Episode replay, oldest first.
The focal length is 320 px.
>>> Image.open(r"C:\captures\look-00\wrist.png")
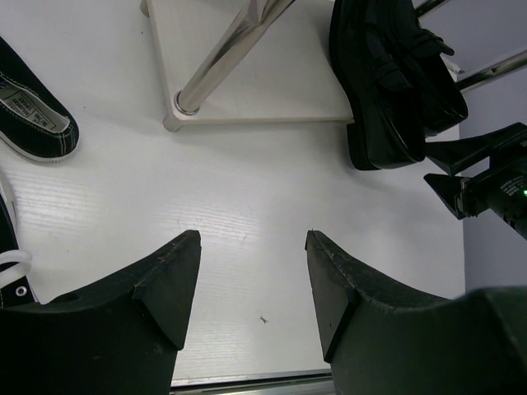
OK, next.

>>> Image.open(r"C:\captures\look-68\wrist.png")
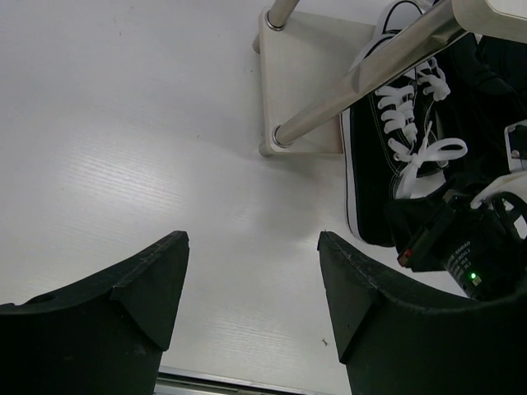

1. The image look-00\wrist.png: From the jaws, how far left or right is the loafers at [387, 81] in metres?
right by 0.177
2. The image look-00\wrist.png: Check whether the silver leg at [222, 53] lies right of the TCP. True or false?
False.
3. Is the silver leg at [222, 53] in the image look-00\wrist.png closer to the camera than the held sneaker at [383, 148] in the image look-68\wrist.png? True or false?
True.
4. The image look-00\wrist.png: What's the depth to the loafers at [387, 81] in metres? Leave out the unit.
0.449
